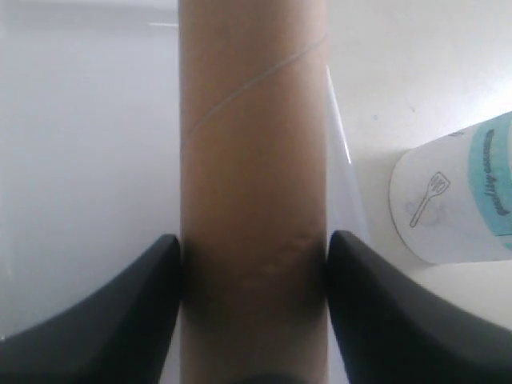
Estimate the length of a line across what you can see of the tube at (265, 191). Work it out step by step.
Real size ≈ 4.0 cm
Edges: (181, 192), (325, 191)
Size in pixels = √((325 − 181)² + (192 − 191)²) = 144 px
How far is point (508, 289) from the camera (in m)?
0.290
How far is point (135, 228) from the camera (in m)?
0.178
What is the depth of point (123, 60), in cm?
19.1
